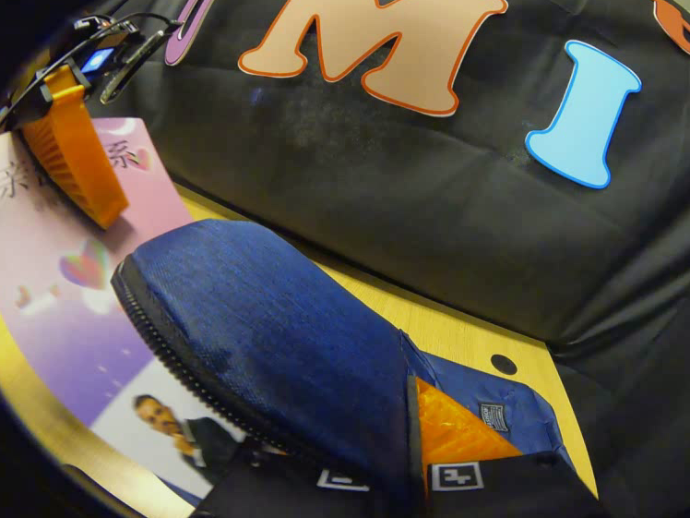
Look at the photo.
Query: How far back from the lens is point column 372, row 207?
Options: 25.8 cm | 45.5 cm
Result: 45.5 cm
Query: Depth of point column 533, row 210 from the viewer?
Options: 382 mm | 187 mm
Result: 382 mm
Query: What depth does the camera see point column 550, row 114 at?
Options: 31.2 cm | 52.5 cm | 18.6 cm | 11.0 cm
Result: 31.2 cm
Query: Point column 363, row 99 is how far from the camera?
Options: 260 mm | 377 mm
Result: 377 mm
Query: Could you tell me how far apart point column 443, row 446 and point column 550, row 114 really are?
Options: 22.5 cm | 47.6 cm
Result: 47.6 cm
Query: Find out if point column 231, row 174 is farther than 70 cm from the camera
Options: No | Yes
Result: No
